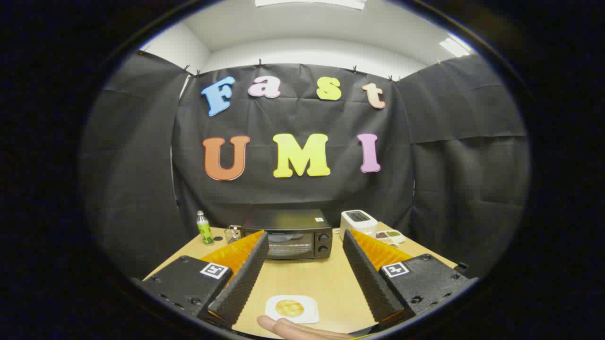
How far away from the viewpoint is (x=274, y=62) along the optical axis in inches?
36.26

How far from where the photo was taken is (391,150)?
1.026 m

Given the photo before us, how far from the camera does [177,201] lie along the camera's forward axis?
0.766 meters

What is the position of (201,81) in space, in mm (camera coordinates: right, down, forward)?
(-855, -881, 793)

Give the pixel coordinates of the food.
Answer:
[289,308]

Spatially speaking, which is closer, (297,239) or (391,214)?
(297,239)

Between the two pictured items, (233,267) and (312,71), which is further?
(312,71)

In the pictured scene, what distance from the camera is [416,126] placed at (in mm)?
952

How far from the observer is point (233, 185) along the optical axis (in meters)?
0.855

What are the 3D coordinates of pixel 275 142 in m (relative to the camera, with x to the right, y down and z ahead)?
(-0.192, -0.242, 0.931)

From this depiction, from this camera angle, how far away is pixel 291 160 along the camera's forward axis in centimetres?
93.2

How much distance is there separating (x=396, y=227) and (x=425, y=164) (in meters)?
0.605

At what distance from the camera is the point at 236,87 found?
2.879ft

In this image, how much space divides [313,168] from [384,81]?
3.914 ft

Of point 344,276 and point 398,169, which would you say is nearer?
point 344,276

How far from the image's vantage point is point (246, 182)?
2.853 feet

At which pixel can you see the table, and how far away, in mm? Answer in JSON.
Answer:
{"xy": [326, 283], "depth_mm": 396}

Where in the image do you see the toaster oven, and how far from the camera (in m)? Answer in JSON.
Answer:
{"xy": [288, 234], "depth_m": 0.494}

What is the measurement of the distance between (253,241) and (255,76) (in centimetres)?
128.0

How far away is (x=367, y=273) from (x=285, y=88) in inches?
47.08
